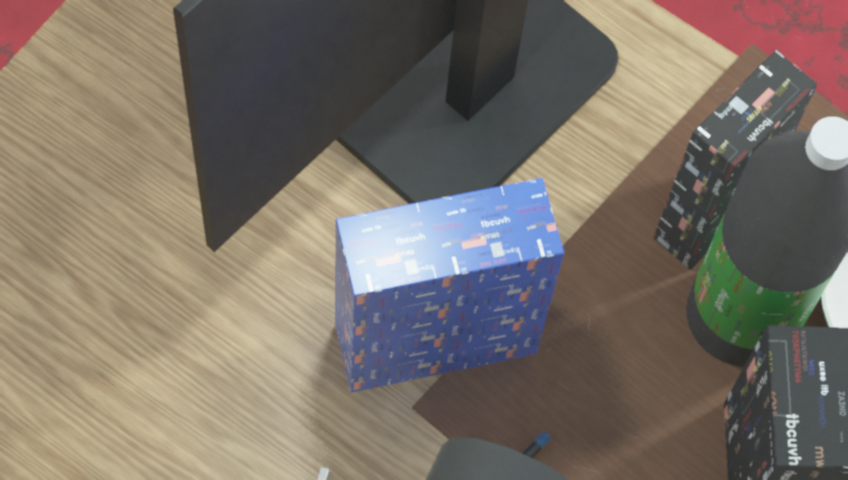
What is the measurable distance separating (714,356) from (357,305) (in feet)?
1.08

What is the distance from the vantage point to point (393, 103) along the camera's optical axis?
5.334 ft

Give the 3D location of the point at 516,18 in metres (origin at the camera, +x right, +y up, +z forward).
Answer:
(0.070, 0.167, 1.533)

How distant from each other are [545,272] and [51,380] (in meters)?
0.40

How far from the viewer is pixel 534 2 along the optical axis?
1.67m

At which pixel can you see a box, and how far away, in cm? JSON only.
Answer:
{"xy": [728, 153], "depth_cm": 141.6}

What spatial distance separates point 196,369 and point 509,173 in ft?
0.95

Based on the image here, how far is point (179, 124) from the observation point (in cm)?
162.1

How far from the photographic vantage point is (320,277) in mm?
1575

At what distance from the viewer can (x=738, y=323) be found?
4.877ft

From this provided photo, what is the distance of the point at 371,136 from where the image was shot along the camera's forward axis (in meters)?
1.61

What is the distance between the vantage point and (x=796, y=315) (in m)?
1.47

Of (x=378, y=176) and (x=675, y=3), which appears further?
(x=675, y=3)

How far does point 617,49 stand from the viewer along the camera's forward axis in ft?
5.46

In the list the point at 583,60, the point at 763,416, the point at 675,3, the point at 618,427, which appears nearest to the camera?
the point at 763,416

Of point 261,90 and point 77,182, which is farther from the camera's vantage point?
point 77,182

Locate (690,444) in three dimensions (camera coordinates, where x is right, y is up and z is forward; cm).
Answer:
(20.1, -15.4, 153.3)

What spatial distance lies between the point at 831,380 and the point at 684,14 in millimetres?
1169
